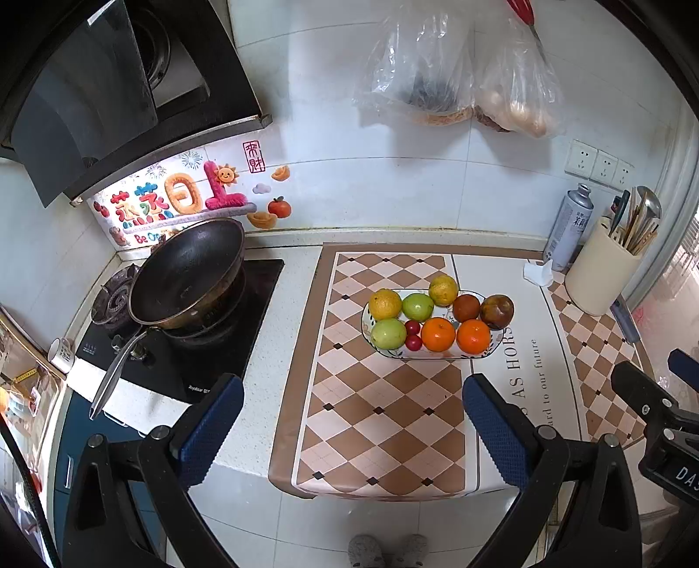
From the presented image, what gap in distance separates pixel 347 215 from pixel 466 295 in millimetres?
344

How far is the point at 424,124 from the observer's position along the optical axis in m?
0.443

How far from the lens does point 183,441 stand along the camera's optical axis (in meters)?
0.064

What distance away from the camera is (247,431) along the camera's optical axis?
0.402 metres

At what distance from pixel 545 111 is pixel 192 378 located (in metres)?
0.850

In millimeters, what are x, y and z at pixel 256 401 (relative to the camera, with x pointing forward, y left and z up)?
(439, 173, -190)

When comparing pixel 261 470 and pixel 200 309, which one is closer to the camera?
pixel 261 470

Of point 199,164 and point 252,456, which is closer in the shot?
point 252,456

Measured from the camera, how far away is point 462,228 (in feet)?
2.076

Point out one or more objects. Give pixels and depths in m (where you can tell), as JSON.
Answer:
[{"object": "black wok", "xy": [188, 272], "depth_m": 0.580}, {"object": "dark red apple", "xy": [497, 311], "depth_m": 0.425}, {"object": "crumpled tissue", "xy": [539, 272], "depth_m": 0.560}, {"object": "oval plate", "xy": [489, 349], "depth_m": 0.439}, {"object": "grey spray can", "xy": [570, 225], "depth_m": 0.471}, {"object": "cream utensil holder", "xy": [601, 272]}]

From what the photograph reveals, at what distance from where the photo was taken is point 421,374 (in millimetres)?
450

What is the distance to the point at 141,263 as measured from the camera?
77.3 centimetres

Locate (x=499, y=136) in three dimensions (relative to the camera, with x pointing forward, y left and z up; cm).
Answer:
(42.8, -31.3, 34.0)

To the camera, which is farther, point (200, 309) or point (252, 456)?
point (200, 309)

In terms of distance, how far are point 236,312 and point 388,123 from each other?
52.3 centimetres

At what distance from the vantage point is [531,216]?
0.562 m

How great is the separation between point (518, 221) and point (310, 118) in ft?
1.844

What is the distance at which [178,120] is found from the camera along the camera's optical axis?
1.189 ft
